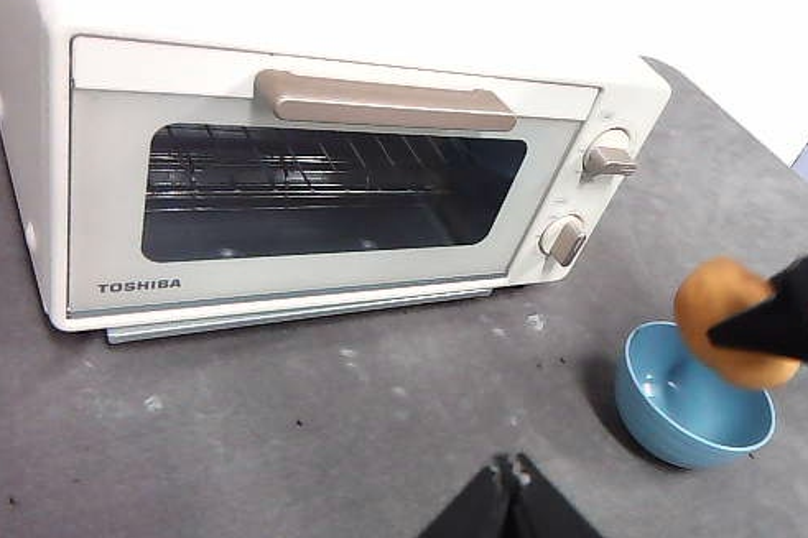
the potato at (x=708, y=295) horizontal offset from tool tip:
12.8 centimeters to the right
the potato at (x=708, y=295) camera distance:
48.5 centimeters
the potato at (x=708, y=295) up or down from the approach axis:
down
